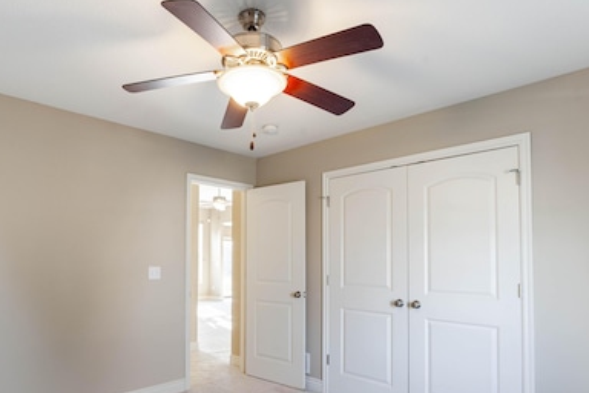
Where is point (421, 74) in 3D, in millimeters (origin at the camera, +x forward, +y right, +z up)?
(2715, 778, 753)

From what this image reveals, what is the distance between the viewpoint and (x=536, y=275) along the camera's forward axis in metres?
2.73

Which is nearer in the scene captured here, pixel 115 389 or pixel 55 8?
pixel 55 8

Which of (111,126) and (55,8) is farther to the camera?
(111,126)

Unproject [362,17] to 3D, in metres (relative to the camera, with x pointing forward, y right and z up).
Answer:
(2.09, 0.31, 0.86)

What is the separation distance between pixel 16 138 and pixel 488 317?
367 cm

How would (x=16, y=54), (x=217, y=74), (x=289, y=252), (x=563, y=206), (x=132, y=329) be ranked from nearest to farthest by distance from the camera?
1. (x=217, y=74)
2. (x=16, y=54)
3. (x=563, y=206)
4. (x=132, y=329)
5. (x=289, y=252)

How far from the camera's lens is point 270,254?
13.7 ft

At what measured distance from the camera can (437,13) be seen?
2.10m

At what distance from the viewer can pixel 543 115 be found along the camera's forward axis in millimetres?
2863

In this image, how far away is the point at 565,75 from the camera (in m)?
2.81

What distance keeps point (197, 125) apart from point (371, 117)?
150cm

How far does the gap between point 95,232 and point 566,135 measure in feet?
11.4

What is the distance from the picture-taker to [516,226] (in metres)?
2.84

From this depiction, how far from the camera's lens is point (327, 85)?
9.10 ft

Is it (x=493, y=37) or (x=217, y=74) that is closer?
(x=217, y=74)

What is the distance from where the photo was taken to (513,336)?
8.98ft

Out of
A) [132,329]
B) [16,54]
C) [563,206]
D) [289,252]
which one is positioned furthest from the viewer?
[289,252]

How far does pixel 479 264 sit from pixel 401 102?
134 cm

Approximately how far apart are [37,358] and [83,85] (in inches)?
79.9

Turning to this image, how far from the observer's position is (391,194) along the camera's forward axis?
11.4 ft

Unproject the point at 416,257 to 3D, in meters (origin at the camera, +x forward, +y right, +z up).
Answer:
(3.24, 0.96, -0.52)

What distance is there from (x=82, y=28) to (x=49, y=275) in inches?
71.7
